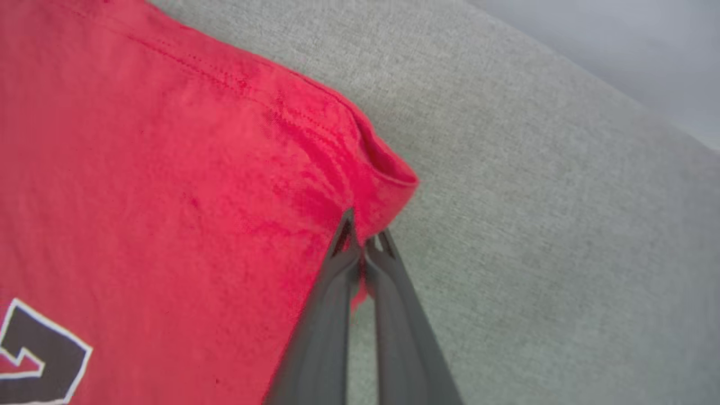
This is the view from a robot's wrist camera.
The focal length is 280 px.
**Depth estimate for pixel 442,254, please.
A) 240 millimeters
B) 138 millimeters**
B

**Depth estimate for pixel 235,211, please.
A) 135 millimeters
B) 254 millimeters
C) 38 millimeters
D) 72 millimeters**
A

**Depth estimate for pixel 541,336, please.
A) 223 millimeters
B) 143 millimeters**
B

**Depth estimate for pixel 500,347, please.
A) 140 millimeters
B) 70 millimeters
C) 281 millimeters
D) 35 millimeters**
A

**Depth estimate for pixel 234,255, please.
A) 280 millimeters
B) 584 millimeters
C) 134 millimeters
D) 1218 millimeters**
C

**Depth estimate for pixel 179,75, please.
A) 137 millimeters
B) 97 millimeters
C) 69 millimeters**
A

